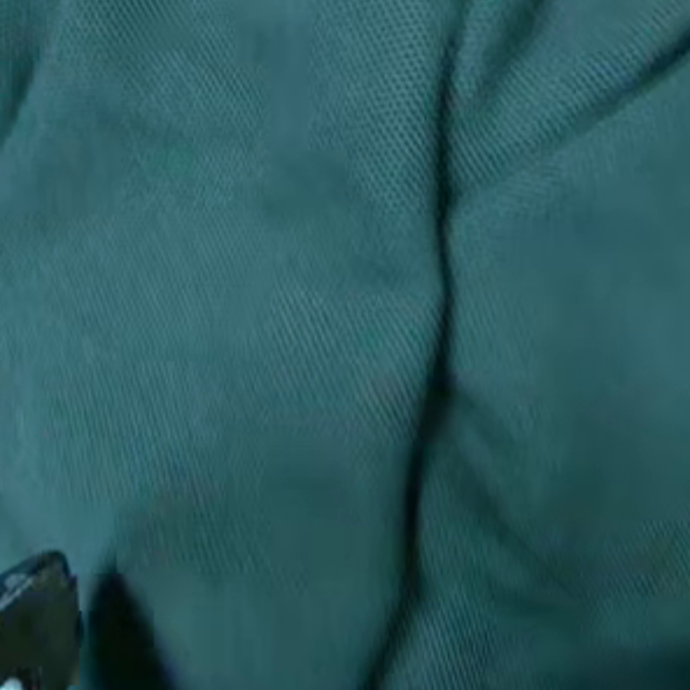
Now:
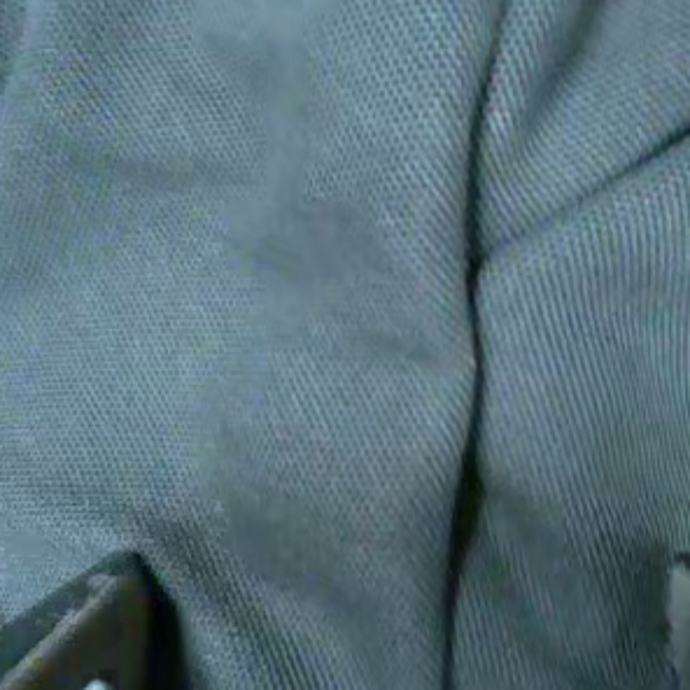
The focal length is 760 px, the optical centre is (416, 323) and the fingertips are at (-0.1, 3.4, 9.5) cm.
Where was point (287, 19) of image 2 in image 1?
[288, 1]
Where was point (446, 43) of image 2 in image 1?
[418, 20]
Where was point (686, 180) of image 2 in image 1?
[623, 139]
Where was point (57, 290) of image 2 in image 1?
[82, 236]
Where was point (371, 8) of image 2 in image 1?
out of view
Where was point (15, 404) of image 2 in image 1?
[43, 335]
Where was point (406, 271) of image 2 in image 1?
[386, 213]
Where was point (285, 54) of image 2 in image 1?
[285, 30]
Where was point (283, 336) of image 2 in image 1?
[277, 272]
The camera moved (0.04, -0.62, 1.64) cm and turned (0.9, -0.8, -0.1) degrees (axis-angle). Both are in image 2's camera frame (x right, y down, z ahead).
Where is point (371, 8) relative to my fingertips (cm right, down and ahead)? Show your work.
Same point in image 1: out of view, so can't triangulate
Estimated depth ≈ 8.2 cm
Right of the camera = (x - centre x) · depth / focal length = (371 - 416) · 8.2 / 760 = -0.5 cm
Down from the camera = (y - centre y) · depth / focal length = (8 - 323) · 8.2 / 760 = -3.4 cm
From the fingertips = (right, down, depth) - fingertips = (-0.5, -3.4, 8.2) - (-0.1, 3.4, 9.5) = (-0.4, -6.8, -1.3) cm
Between the fingers? no
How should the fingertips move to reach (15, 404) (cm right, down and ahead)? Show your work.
Same point in image 1: (43, 335)
Lens distortion: small
Corrected for the turn = (43, 335) rotated by (-0.9, 0.8, 0.1) degrees = (56, 346)
Shift in y = 346 - 404 = -58 px
Pixels from centre = 346 - 323 = 23 px
Depth = (focal length · move down - pixels from centre · move ahead) / shift = (760 · (-0.62) - 23 · 1.64) / (-58) = (-471.2 - 37.72) / (-58) = -508.92 / (-58) = 8.8 cm
Right of the camera = (x - centre x) · depth / focal length = (15 - 416) · 8.8 / 760 = -4.6 cm
Down from the camera = (y - centre y) · depth / focal length = (404 - 323) · 8.8 / 760 = 0.9 cm
From the fingertips = (right, down, depth) - fingertips = (-4.6, 0.9, 8.8) - (-0.1, 3.4, 9.5) = (-4.5, -2.5, -0.7) cm
Between the fingers? no
